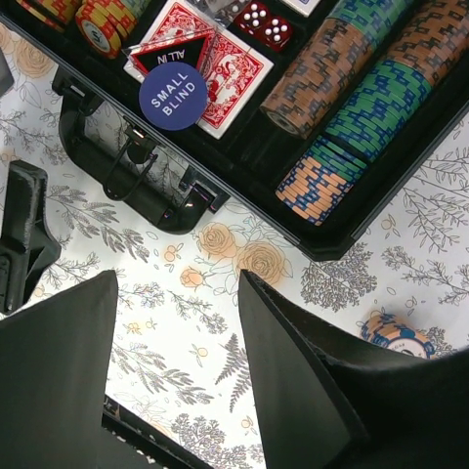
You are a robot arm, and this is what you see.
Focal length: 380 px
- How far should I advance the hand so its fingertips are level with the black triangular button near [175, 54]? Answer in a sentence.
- To be level with the black triangular button near [175, 54], the gripper must still advance 19.1 cm.
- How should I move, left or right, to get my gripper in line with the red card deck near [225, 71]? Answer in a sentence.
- To grasp the red card deck near [225, 71], the jaws have to slide right.
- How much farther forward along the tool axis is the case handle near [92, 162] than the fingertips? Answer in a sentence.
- The along-axis distance from the fingertips to the case handle near [92, 162] works out to 15.9 cm.
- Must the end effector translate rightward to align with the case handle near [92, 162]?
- Nope.
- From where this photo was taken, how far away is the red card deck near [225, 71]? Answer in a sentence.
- The distance from the camera to the red card deck near [225, 71] is 27.3 cm.
